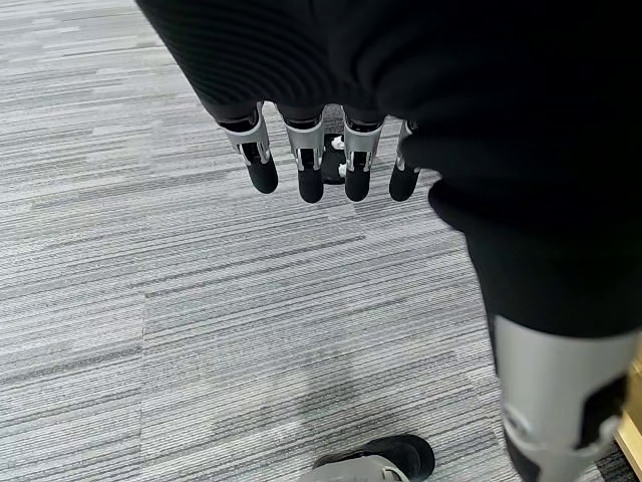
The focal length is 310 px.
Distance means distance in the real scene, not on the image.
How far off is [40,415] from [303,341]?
42.0 centimetres

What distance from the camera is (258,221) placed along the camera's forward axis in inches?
27.28

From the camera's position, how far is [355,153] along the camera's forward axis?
16.6 centimetres

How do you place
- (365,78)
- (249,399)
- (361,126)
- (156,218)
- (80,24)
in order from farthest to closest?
(80,24) → (156,218) → (249,399) → (361,126) → (365,78)

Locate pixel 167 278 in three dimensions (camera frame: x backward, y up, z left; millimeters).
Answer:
(-608, -37, 312)

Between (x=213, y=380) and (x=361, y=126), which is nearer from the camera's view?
(x=361, y=126)

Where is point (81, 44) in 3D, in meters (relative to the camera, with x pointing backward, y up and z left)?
(-0.962, 0.665, 0.762)

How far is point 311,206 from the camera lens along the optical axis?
72.5 centimetres

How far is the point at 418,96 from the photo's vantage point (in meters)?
0.056

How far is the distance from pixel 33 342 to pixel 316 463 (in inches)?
20.23

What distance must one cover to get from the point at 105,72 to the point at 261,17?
116.0 cm

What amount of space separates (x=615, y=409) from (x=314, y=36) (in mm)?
104

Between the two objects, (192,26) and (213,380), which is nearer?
(192,26)

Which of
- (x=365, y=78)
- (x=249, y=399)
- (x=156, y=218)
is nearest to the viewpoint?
(x=365, y=78)

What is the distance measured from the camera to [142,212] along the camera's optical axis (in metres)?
0.679

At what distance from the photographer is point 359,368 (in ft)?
1.841

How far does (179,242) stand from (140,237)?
78 mm

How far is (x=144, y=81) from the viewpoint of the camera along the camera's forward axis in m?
0.892

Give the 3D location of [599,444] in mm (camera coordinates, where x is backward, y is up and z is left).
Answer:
(-76, -45, -66)

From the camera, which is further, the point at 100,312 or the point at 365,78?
the point at 100,312

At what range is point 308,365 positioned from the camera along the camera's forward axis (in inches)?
21.90

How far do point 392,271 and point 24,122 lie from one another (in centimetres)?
98.9

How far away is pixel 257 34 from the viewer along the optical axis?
0.209ft
